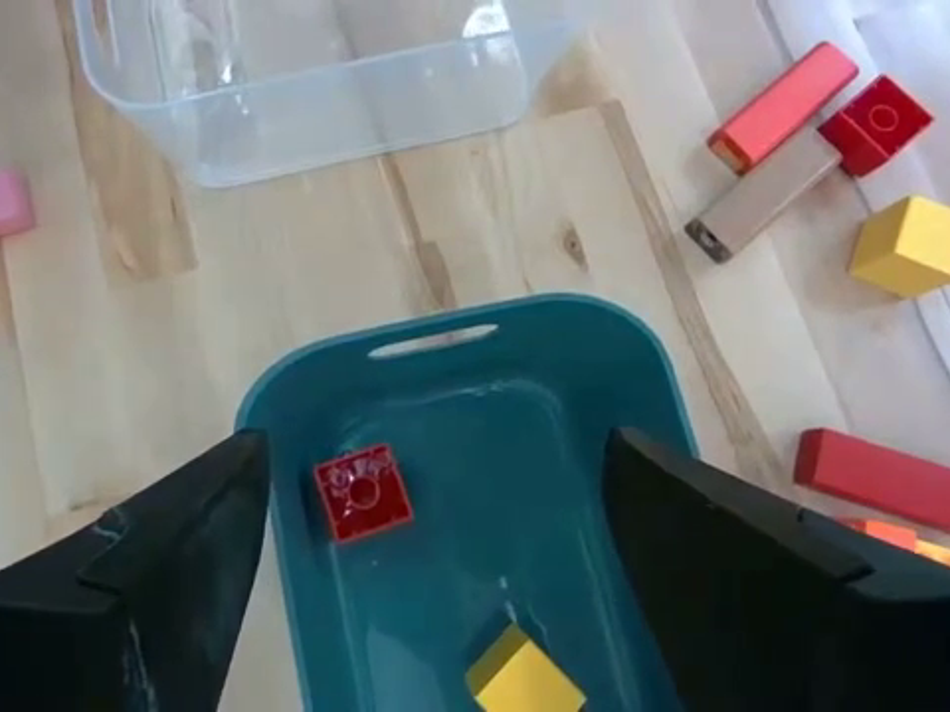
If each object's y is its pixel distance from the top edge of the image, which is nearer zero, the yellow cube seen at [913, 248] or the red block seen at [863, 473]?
the yellow cube
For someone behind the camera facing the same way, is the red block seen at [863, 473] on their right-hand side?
yes
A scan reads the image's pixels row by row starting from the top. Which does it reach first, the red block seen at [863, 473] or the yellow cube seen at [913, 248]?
the yellow cube
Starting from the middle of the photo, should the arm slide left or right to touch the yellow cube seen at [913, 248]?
right
